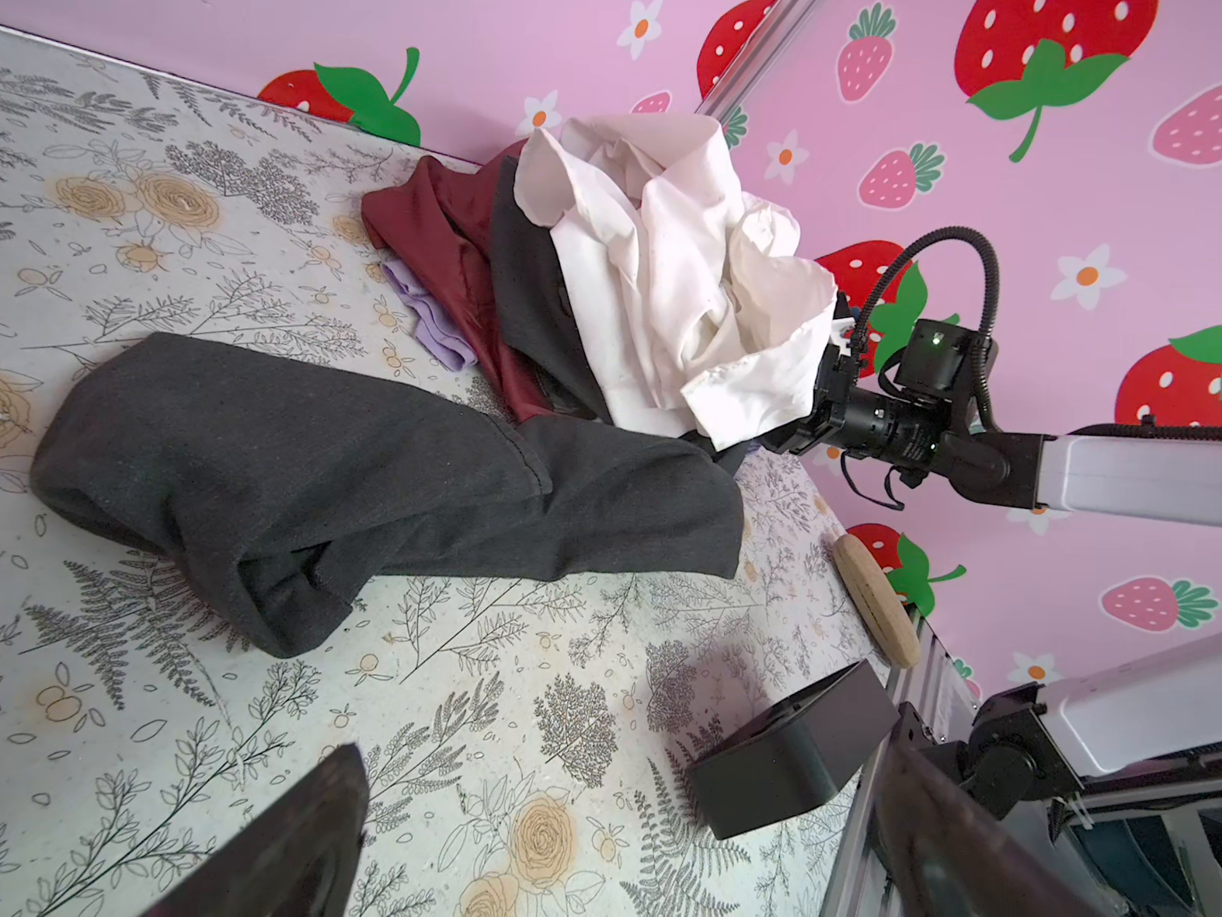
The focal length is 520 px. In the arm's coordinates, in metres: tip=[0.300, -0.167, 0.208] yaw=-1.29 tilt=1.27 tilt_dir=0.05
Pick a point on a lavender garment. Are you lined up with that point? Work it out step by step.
Lavender garment: at (438, 332)
Spot straight below the gripper: (334, 890)
Offset right in the image ≈ -0.039 m, ignoring height (the point only appears right of the landing spot because of the viewpoint)
Offset up in the image ≈ 0.314 m
Image right, in the arm's axes = (cos(yaw), sin(yaw)) = (cos(-1.29), sin(-1.29)) = (0.277, -0.961)
Image up, in the arm's axes = (-sin(yaw), cos(yaw)) = (0.961, 0.277)
Move = offset right × image right + offset up × image up = -0.039 × (0.277, -0.961) + 0.314 × (0.961, 0.277) = (0.291, 0.124) m
Target = tip + move = (0.300, -0.167) + (0.291, 0.124) = (0.591, -0.043) m
Length of the move = √(0.291² + 0.124²) = 0.316 m
Lined up (within 0.02 m)? 0.316 ≥ 0.02, so no
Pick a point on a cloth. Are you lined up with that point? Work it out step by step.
Cloth: at (707, 336)
Spot straight below the gripper: (334, 890)
Offset right in the image ≈ 0.120 m
Offset up in the image ≈ 0.298 m
Image right, in the arm's axes = (cos(yaw), sin(yaw)) = (cos(-1.29), sin(-1.29)) = (0.277, -0.961)
Image up, in the arm's axes = (-sin(yaw), cos(yaw)) = (0.961, 0.277)
Move = offset right × image right + offset up × image up = 0.120 × (0.277, -0.961) + 0.298 × (0.961, 0.277) = (0.320, -0.033) m
Target = tip + move = (0.300, -0.167) + (0.320, -0.033) = (0.620, -0.200) m
Length of the move = √(0.320² + (-0.033)²) = 0.322 m
Lined up (within 0.02 m)? 0.322 ≥ 0.02, so no
